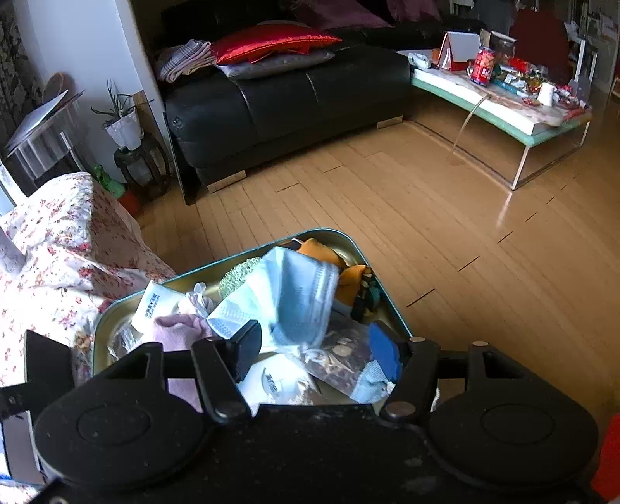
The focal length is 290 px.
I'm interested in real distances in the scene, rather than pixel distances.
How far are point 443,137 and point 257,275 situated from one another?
1198mm

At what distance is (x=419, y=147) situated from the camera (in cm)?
105.9

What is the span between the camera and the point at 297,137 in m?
1.003

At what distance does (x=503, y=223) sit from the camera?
2.545 ft

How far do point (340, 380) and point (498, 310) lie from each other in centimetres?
60.2

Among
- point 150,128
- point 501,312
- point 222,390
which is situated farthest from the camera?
point 150,128

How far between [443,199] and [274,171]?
1.999 feet

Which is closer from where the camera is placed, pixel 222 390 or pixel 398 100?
pixel 222 390

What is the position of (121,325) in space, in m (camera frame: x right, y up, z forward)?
(-0.205, -0.073, 0.245)

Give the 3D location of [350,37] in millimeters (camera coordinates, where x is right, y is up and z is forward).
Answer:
(198, 1318, 1376)

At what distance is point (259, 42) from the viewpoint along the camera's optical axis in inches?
28.13

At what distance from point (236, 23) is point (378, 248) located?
1904 mm

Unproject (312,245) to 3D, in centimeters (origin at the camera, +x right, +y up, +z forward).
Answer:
(-0.4, 1.0, 26.0)

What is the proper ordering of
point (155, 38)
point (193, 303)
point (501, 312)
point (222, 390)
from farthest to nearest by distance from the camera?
1. point (155, 38)
2. point (501, 312)
3. point (193, 303)
4. point (222, 390)

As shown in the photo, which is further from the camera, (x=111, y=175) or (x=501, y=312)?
(x=111, y=175)

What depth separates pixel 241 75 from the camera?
2.495 ft

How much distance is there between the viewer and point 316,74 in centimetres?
85.1

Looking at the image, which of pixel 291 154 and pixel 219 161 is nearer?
pixel 219 161

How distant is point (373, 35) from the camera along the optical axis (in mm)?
1402

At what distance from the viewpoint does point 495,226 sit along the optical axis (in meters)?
0.771

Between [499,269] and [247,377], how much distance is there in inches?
28.67

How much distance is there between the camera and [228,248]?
832 millimetres

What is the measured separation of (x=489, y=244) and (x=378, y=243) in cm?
33.4
